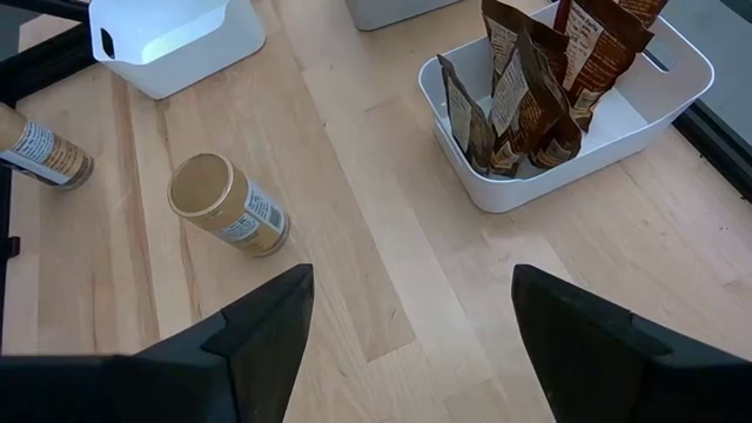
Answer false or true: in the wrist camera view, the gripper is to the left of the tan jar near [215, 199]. False.
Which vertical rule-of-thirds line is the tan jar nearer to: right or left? Left.
